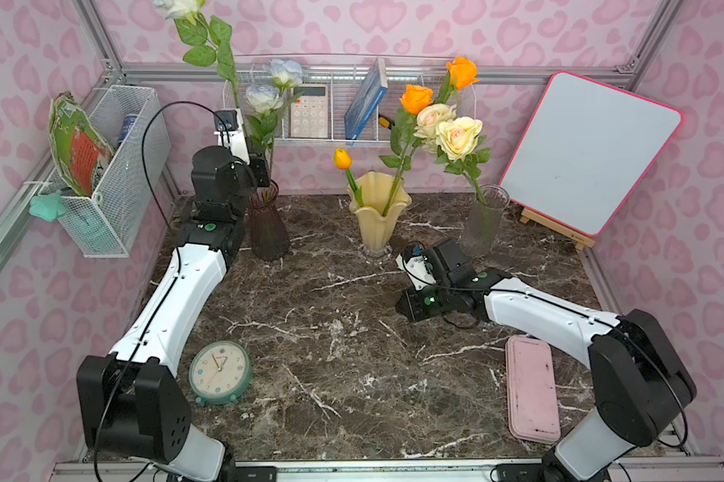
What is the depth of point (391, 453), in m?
0.789
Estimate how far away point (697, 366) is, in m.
0.836
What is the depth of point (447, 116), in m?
0.739
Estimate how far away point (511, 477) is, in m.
0.757
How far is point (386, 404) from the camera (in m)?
0.846
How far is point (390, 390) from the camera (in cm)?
86.6
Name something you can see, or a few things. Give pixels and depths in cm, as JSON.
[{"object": "green red paper fan", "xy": [80, 151], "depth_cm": 76.9}, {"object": "teal hook toy", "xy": [49, 207], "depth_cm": 63.7}, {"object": "yellow flower-shaped vase", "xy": [375, 226], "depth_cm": 94.0}, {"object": "blue book", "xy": [363, 107], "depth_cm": 91.3}, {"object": "clear glass vase", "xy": [490, 200], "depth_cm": 100.4}, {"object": "pink-framed whiteboard", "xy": [579, 157], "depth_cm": 92.6}]
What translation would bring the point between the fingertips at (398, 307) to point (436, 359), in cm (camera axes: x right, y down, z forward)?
8.7, 11.6, 1.5
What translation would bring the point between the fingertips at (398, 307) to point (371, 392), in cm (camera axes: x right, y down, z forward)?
-6.0, 17.1, -2.9
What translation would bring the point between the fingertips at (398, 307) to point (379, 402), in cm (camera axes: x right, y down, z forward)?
-4.3, 18.6, -4.5
